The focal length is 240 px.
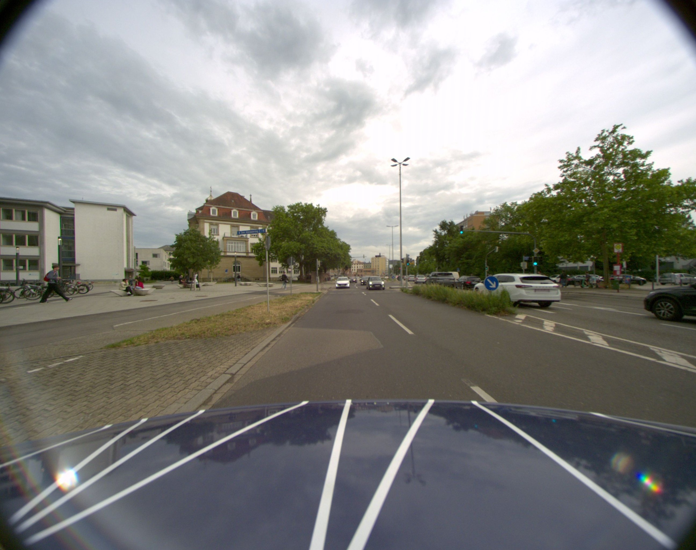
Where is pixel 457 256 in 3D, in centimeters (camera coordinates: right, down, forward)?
(2729, -530, 6170)

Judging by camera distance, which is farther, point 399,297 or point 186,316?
point 399,297

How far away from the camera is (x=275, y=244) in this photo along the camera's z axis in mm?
47062

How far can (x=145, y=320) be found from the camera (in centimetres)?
867

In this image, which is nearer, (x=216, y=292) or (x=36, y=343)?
(x=36, y=343)

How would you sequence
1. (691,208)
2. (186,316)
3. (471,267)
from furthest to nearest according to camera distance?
(471,267) > (691,208) > (186,316)

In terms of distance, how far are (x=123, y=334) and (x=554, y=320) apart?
13.3m

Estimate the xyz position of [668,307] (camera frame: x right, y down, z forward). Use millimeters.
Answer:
(9765, 902, 7487)

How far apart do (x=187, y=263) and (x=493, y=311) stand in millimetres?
23340

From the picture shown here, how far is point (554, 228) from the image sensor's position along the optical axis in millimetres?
22571

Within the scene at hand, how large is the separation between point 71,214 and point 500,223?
72.5 metres

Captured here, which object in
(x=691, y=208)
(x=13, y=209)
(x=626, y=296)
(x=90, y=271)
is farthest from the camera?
(x=90, y=271)

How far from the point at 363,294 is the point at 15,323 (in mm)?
17076

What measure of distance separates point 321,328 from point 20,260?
51.3 m

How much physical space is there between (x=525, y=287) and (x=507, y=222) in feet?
147

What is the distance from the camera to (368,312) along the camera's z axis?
1072 cm

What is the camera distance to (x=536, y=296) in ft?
30.7

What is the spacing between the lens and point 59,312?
9729 mm

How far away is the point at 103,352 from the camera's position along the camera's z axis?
16.9 feet

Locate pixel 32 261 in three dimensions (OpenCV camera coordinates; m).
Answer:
(-44.09, -2.31, 34.03)

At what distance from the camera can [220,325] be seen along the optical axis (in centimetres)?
753

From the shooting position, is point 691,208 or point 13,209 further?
point 13,209

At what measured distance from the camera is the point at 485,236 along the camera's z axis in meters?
52.0
